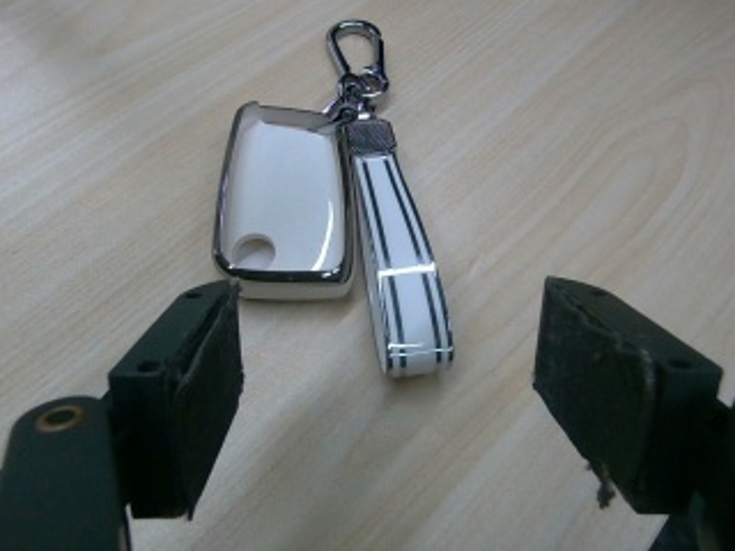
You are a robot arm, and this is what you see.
[INFO] depth reading for the snap hook at 357,53 (centimetres): 20
[INFO] closest between the surface at 375,216 and the surface at 396,106: surface at 375,216
[INFO] nearer item, the surface at 106,72 vs the white striped strap at 398,276: white striped strap at 398,276
[INFO] true distance the white striped strap at 398,276 to the surface at 90,111 (centimetres): 13
[INFO] relative depth the surface at 24,74 wrt the surface at 145,251 (centimetres): 3
[INFO] depth of the surface at 90,111 (centimetres): 18
[INFO] lens-to-surface at 267,127 distance (centimetres): 16
[INFO] 3D distance between the snap hook at 357,53 and the surface at 396,106 (centimetres): 3
